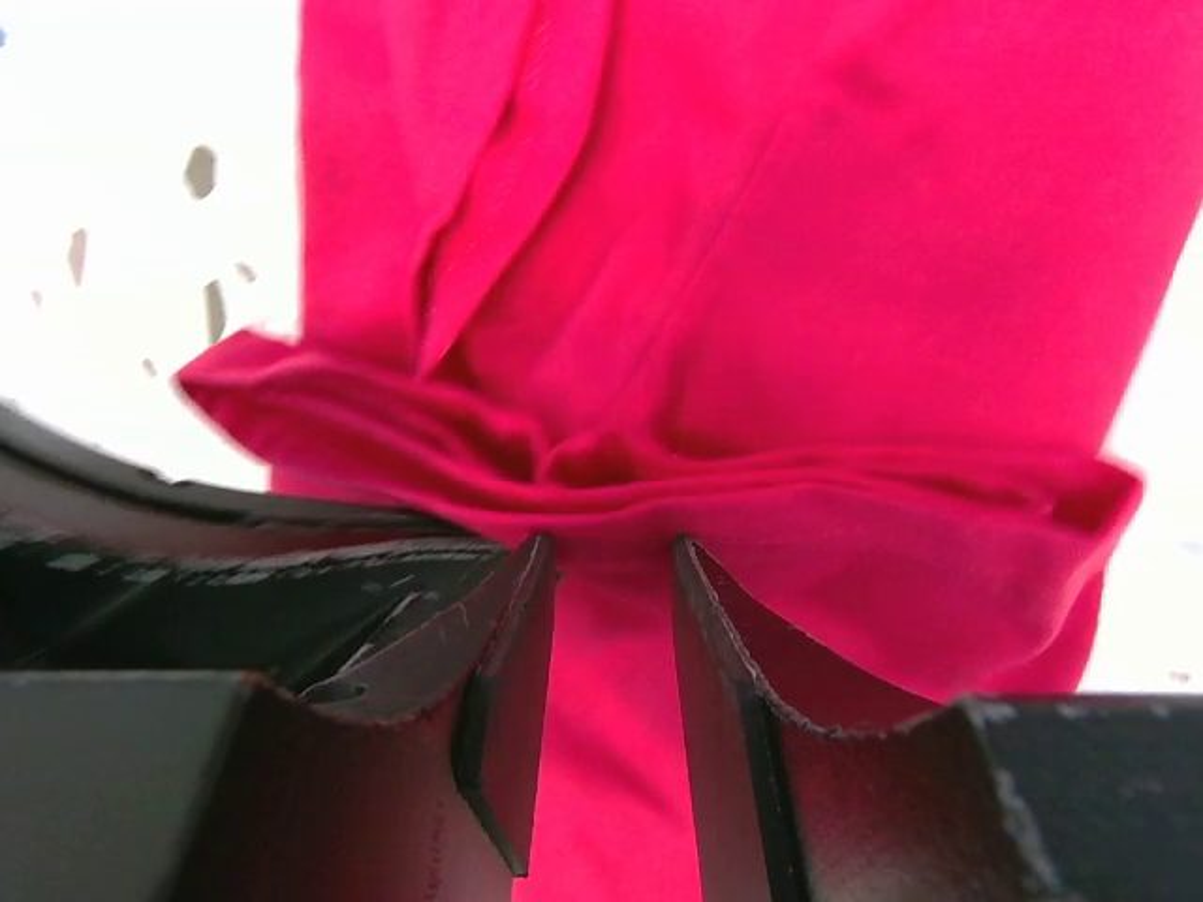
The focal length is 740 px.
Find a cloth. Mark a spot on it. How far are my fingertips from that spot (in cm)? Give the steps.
Where the fingertips would meet: at (609, 551), depth: about 14.9 cm
Cloth: at (786, 282), depth: about 14.3 cm
Ahead = object depth - fingertip depth = 14.3 - 14.9 = -0.6 cm
Right of the fingertips: about 3.4 cm
Down from the fingertips: about -5.3 cm
Distance = sqrt(ahead^2 + right^2 + down^2) = sqrt((-0.6)^2 + 3.4^2 + (-5.3)^2) = 6.3 cm
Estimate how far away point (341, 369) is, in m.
0.175
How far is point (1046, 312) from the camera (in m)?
0.128
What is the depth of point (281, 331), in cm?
23.2
